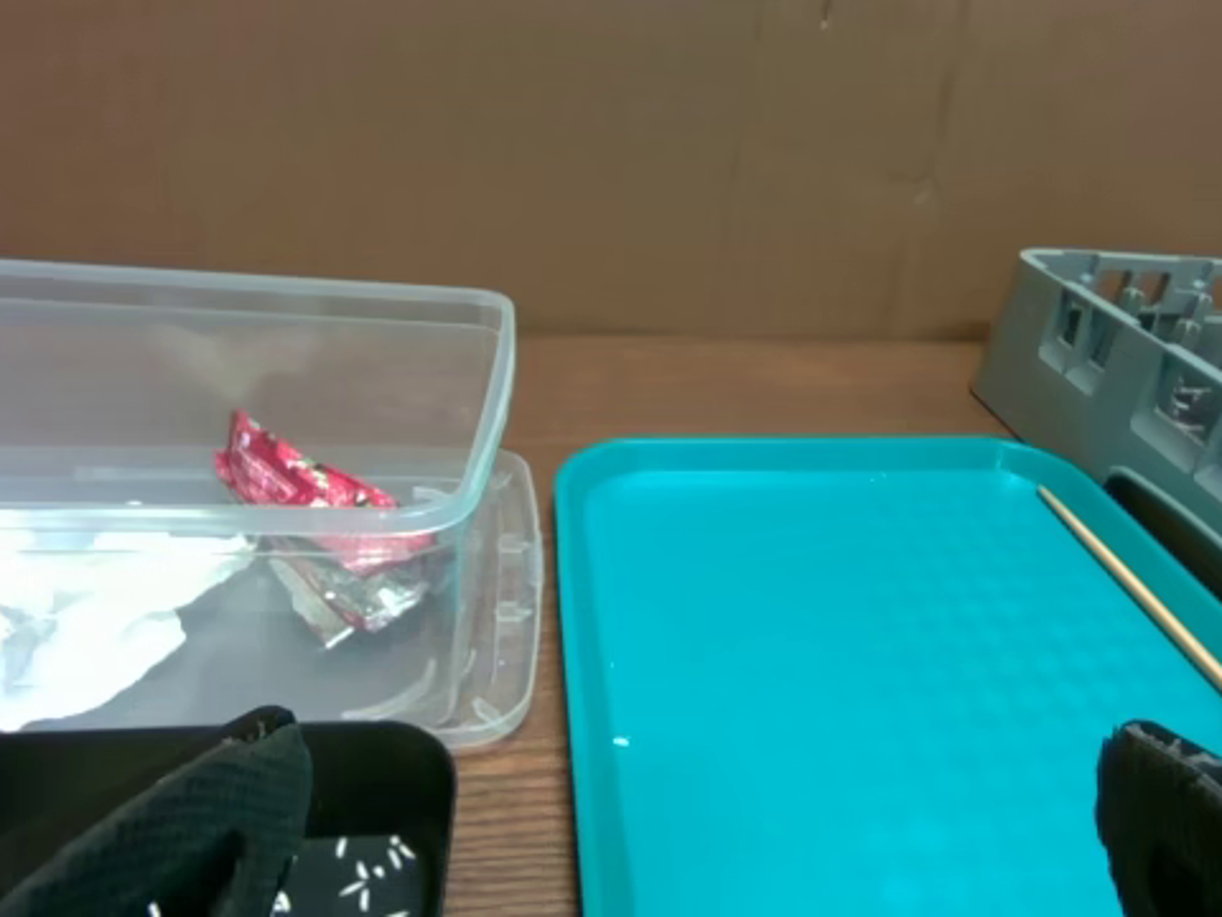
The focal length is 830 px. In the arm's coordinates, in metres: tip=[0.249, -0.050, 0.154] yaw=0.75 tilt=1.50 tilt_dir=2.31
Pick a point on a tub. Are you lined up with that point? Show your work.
Tub: at (194, 322)
Spot straight below the gripper: below the picture
Offset right in the picture: about -0.222 m
Offset up in the picture: about 0.284 m
Picture right, in the arm's axes = (cos(yaw), sin(yaw)) = (cos(0.75), sin(0.75)) = (0.732, 0.682)
Picture up, in the arm's axes = (-sin(yaw), cos(yaw)) = (-0.682, 0.732)
Move = offset right * picture right + offset up * picture up = -0.222 * (0.732, 0.682) + 0.284 * (-0.682, 0.732) = (-0.356, 0.056) m
Target = tip + move = (0.249, -0.050) + (-0.356, 0.056) = (-0.107, 0.006) m
Length of the move = sqrt((-0.356)^2 + 0.056^2) = 0.360 m
Lined up (within 0.02 m)? 0.360 >= 0.02, so no
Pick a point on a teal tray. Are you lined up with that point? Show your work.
Teal tray: at (859, 666)
Spot straight below the gripper: below the picture
Offset right in the picture: about 0.083 m
Offset up in the picture: about 0.188 m
Picture right, in the arm's axes = (cos(yaw), sin(yaw)) = (cos(0.75), sin(0.75)) = (0.732, 0.682)
Picture up, in the arm's axes = (-sin(yaw), cos(yaw)) = (-0.682, 0.732)
Move = offset right * picture right + offset up * picture up = 0.083 * (0.732, 0.682) + 0.188 * (-0.682, 0.732) = (-0.067, 0.194) m
Target = tip + move = (0.249, -0.050) + (-0.067, 0.194) = (0.182, 0.144) m
Length of the move = sqrt((-0.067)^2 + 0.194^2) = 0.205 m
Lined up (within 0.02 m)? 0.205 >= 0.02, so no
